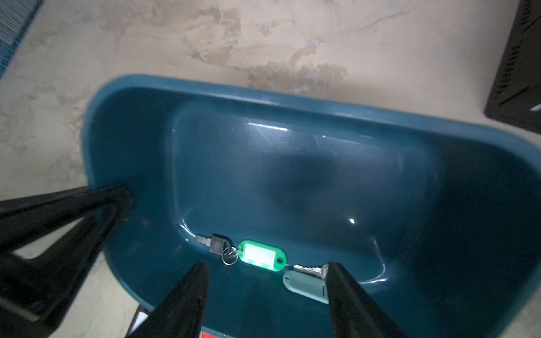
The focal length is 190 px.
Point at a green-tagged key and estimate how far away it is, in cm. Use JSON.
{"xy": [265, 256], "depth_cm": 18.1}
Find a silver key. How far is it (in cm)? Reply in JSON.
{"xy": [318, 271], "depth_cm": 17.7}
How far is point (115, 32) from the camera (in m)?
0.34
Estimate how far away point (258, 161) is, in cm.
16.7
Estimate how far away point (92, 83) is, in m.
0.32
